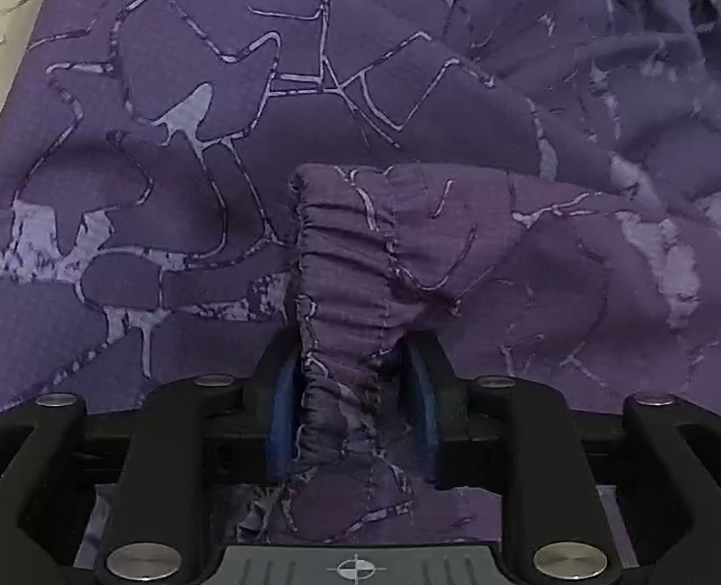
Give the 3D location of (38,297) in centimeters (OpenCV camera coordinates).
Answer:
(-6.5, 0.2, 13.7)

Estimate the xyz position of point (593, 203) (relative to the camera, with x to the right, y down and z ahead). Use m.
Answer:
(0.053, -0.019, 0.157)

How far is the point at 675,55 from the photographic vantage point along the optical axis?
0.226 m

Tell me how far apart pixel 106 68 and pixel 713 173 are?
19.8 centimetres

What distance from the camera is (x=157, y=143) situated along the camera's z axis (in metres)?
0.148

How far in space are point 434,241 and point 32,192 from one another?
84 millimetres

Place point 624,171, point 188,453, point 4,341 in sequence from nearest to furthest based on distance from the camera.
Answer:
point 188,453, point 4,341, point 624,171

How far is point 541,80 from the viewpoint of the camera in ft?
0.662

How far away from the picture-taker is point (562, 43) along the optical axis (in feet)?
0.696

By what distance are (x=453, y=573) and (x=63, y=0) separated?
0.147 metres

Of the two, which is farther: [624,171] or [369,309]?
[624,171]

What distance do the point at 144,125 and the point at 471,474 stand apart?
0.099 m

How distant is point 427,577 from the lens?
0.065m

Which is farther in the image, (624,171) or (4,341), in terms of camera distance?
(624,171)

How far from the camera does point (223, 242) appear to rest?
0.507 ft

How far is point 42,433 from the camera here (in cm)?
8.5

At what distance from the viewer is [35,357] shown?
0.442 feet

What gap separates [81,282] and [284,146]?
54 mm

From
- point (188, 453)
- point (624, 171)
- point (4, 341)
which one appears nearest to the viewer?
point (188, 453)

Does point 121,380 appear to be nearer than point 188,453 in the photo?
No

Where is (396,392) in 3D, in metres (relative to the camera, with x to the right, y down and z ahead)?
(0.007, 0.019, 0.136)

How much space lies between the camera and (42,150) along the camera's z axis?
0.141 metres

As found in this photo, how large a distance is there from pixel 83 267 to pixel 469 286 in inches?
3.11
